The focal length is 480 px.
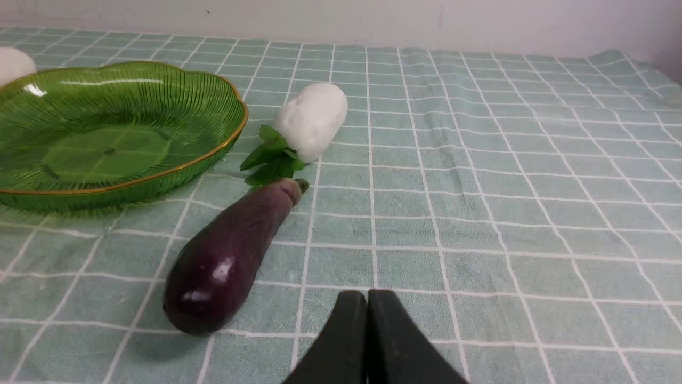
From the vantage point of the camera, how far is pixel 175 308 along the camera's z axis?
25.7cm

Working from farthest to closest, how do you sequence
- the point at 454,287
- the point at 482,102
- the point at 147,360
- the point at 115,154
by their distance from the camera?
the point at 482,102 > the point at 115,154 > the point at 454,287 > the point at 147,360

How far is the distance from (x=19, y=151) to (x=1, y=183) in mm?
53

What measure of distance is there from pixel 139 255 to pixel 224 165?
121mm

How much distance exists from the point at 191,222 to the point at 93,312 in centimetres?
9.4

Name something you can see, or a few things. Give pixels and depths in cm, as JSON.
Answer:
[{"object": "green plate", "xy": [106, 138], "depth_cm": 45.9}, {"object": "stout eggplant", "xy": [228, 262], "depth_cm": 27.4}]

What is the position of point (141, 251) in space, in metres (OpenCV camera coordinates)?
(-0.144, 0.035, 0.333)

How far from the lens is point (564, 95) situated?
609 millimetres

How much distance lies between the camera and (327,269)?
0.330m

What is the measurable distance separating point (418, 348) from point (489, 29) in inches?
28.06

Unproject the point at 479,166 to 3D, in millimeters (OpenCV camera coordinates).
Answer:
(120, -33, 455)

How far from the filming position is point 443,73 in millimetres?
650

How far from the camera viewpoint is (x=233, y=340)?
27.8cm

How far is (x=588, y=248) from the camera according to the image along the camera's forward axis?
0.363 meters

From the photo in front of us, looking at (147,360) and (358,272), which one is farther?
(358,272)

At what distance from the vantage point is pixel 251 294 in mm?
306

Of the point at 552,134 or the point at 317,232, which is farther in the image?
the point at 552,134

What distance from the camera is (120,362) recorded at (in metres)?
0.262
